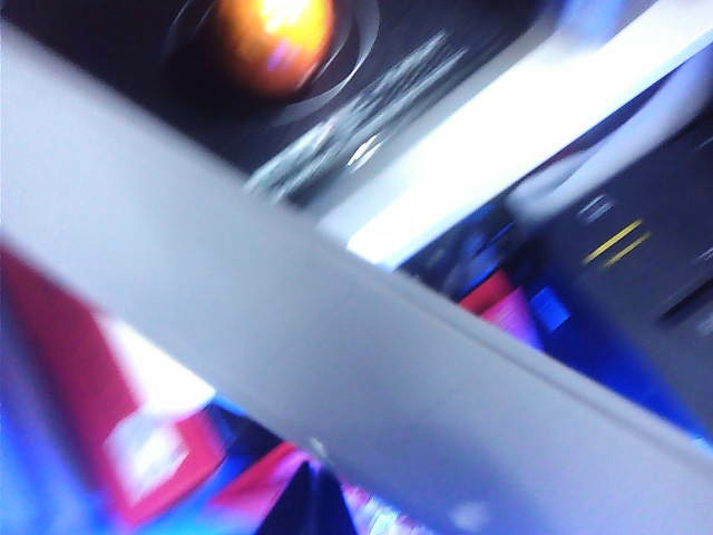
The orange at (273,38) lies at roughly 34 cm from the camera.
From where the picture was taken, the spot at (604,358) is about 60 cm away.
The camera is separated from the spot at (653,392) by 58 cm.
